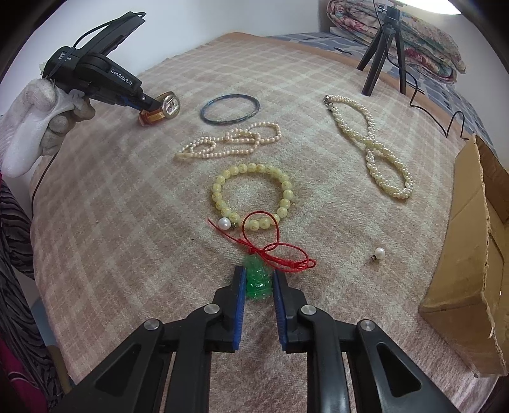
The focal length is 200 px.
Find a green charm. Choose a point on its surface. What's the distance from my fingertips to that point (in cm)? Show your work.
Where the fingertips would meet: pixel (257, 274), depth ≈ 12.9 cm
Green charm: pixel (258, 281), depth ≈ 11.4 cm
Ahead = object depth - fingertip depth = 11.4 - 12.9 = -1.5 cm
Right of the fingertips ≈ 0.1 cm
Down from the fingertips ≈ 0.0 cm
Distance = √(ahead² + right² + down²) = √((-1.5)² + 0.1² + 0.0²) = 1.5 cm
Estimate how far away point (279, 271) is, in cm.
11.2
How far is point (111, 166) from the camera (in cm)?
17.9
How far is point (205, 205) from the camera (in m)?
0.145
